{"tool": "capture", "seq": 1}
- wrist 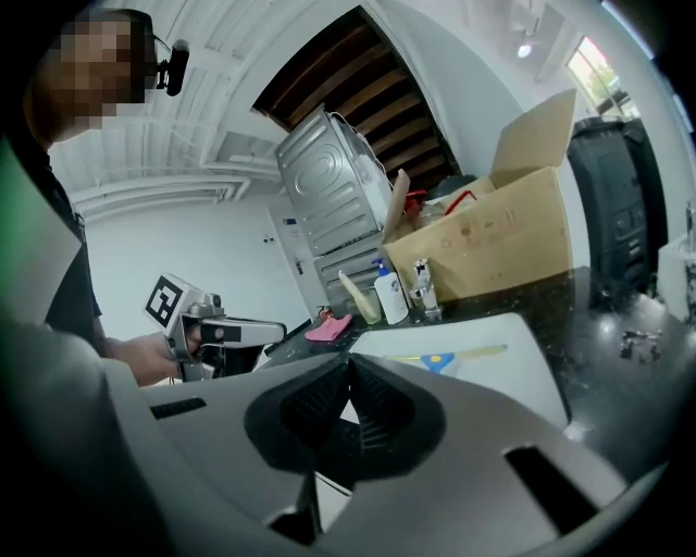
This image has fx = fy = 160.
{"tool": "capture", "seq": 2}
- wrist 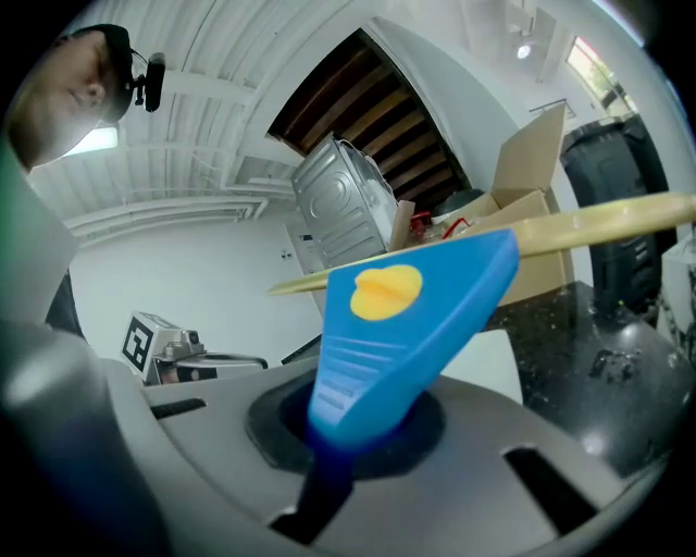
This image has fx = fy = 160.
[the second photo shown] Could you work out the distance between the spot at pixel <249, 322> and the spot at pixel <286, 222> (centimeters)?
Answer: 180 centimeters
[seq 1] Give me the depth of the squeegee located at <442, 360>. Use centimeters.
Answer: 35 centimeters
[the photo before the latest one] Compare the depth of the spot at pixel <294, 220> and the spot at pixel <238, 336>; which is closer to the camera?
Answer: the spot at pixel <238, 336>
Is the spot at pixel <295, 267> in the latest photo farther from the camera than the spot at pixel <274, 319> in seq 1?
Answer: yes
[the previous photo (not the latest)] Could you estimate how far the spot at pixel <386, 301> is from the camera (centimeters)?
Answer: 47 centimeters
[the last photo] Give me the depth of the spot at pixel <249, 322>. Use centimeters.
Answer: 187 centimeters
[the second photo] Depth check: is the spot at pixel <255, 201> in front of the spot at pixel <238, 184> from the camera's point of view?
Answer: no
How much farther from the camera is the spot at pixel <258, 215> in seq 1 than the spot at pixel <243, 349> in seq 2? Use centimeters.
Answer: 61 centimeters
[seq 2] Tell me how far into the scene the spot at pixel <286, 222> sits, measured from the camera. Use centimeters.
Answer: 278 centimeters
